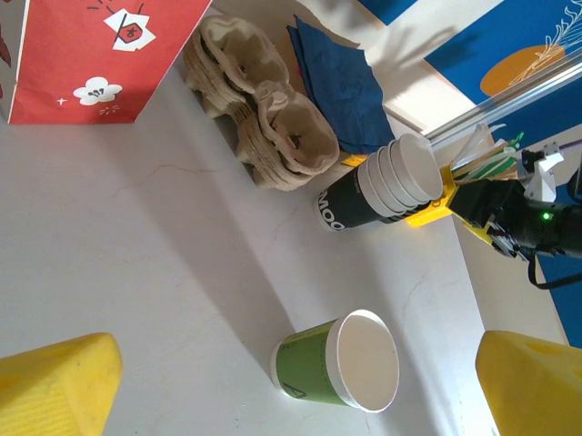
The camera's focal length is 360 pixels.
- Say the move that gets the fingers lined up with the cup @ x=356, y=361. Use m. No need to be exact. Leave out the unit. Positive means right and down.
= +0.06, +0.20
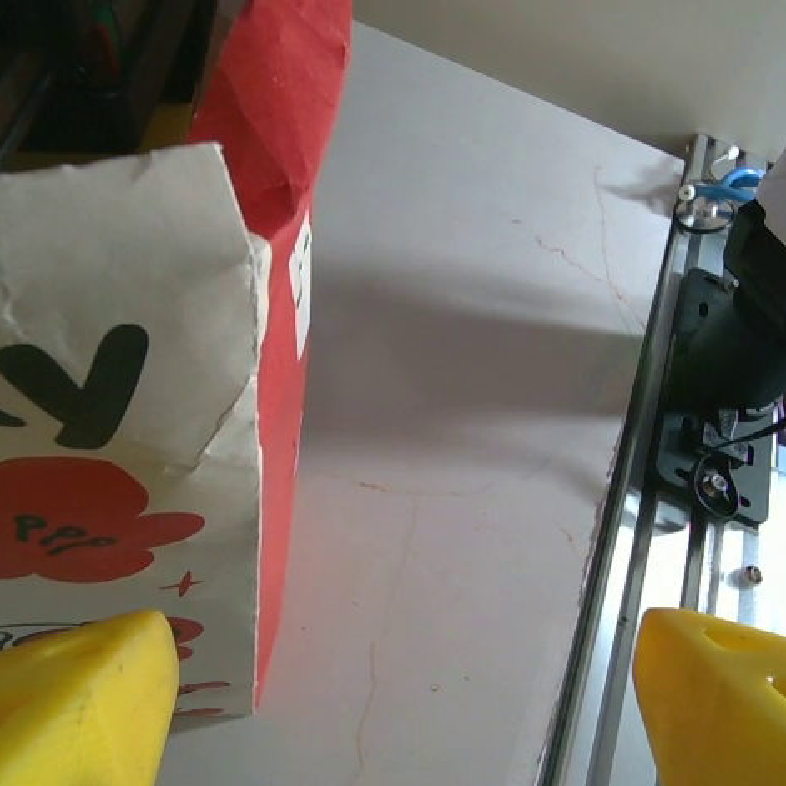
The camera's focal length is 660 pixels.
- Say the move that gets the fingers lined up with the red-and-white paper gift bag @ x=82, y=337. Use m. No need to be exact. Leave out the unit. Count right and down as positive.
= -0.03, -0.05
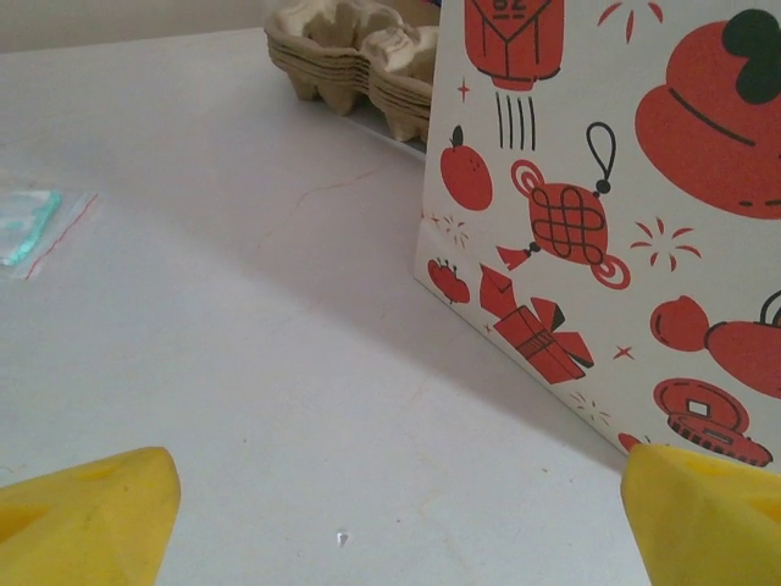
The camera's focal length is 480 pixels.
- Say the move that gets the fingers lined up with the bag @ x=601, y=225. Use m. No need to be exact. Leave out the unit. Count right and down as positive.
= +0.08, -0.02
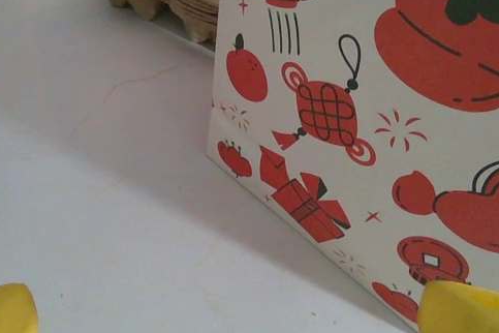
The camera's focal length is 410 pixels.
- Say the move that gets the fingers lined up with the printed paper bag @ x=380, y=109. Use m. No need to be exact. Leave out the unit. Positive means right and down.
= +0.07, -0.01
